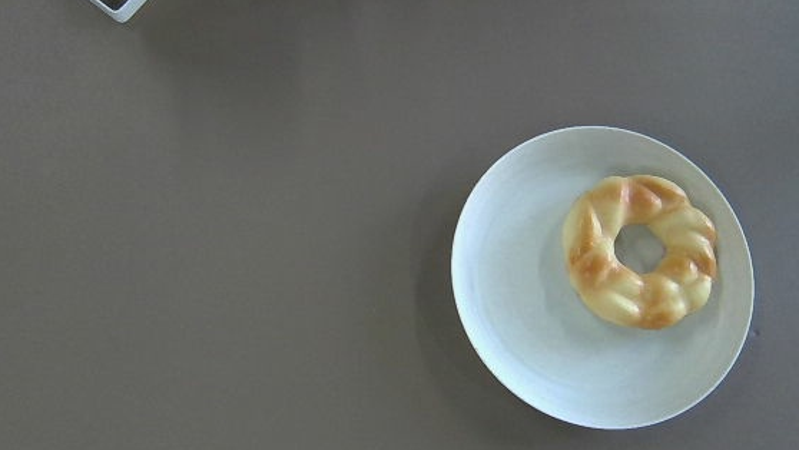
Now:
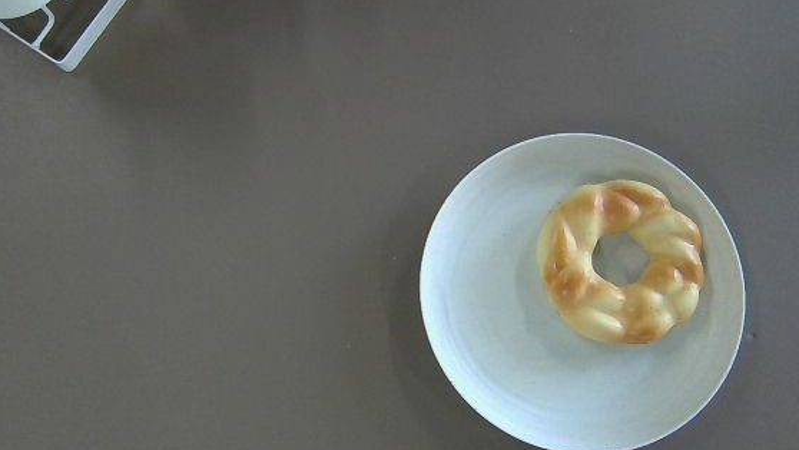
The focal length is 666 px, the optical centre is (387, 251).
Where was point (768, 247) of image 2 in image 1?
[774, 251]
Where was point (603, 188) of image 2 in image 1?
[629, 180]
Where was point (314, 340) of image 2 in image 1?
[343, 302]
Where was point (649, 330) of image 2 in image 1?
[664, 316]
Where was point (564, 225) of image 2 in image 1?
[592, 211]
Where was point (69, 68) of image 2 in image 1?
[122, 19]
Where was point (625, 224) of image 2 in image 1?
[647, 216]
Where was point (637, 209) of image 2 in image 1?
[660, 203]
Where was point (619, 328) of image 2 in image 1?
[636, 312]
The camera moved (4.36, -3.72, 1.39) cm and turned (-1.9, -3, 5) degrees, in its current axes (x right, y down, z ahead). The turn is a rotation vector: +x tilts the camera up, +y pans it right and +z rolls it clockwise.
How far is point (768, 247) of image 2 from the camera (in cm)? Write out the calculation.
Match in image 1: (774, 251)
Lens distortion: small
Corrected for the turn = (774, 251) rotated by (1.9, 3, -5) degrees = (820, 192)
Disparity in y = 192 - 247 = -55 px
Pixels from centre = 192 - 251 = -59 px
Depth = (focal length × move down - pixels from centre × move ahead) / disparity = (666 × (-3.72) - (-59) × 1.39) / (-55) = (-2477.52 - (-82.01)) / (-55) = -2395.51 / (-55) = 43.6 cm
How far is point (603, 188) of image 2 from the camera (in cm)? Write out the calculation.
Match in image 1: (629, 180)
Lens distortion: small
Corrected for the turn = (629, 180) rotated by (1.9, 3, -5) degrees = (662, 133)
Disparity in x = 662 - 603 = 59 px
Pixels from centre = 662 - 387 = 275 px
Depth = (focal length × move right - pixels from centre × move ahead) / disparity = (666 × 4.36 - 275 × 1.39) / 59 = (2903.76 - 382.25) / 59 = 2521.51 / 59 = 42.7 cm
